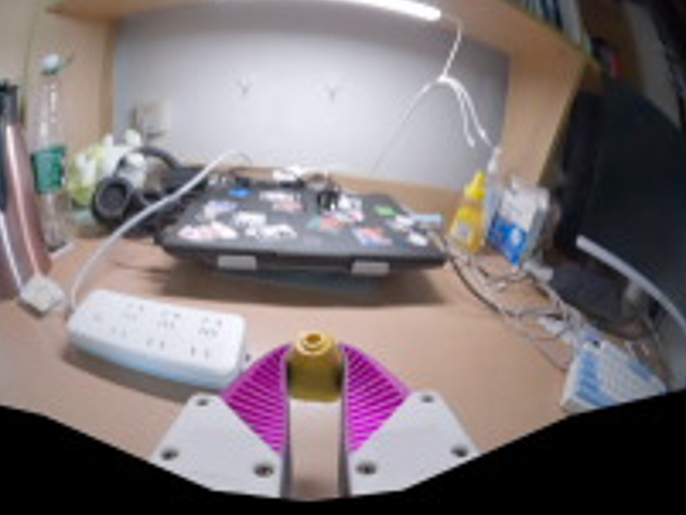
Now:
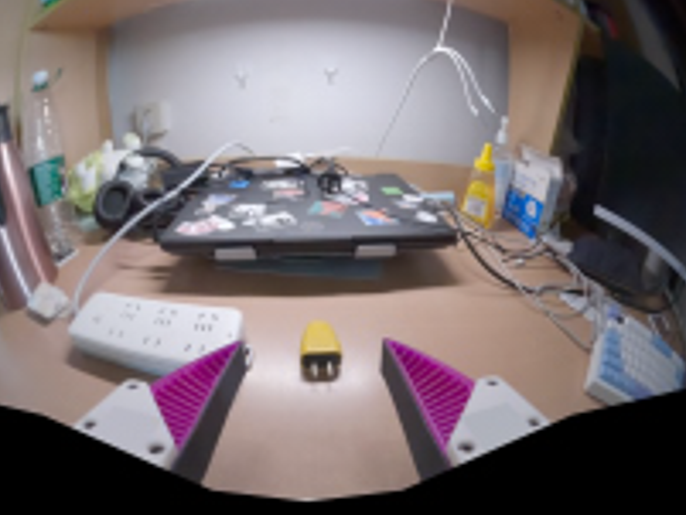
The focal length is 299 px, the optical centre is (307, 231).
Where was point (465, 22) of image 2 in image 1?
[470, 51]
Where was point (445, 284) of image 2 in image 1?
[431, 303]
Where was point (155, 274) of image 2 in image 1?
[152, 275]
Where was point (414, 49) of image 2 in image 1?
[418, 74]
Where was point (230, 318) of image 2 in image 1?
[233, 325]
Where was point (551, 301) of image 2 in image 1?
[530, 324]
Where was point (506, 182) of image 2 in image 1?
[493, 209]
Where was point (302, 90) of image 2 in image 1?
[303, 104]
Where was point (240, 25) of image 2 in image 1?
[250, 33]
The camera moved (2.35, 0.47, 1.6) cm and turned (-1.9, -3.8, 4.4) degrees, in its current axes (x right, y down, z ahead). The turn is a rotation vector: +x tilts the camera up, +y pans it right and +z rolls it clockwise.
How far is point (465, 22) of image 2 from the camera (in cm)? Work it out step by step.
Match in image 1: (470, 51)
Lens distortion: too large to triangulate
Estimated depth ≈ 56.4 cm
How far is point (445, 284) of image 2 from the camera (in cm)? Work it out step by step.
Match in image 1: (431, 303)
Lens distortion: too large to triangulate
Estimated depth ≈ 33.8 cm
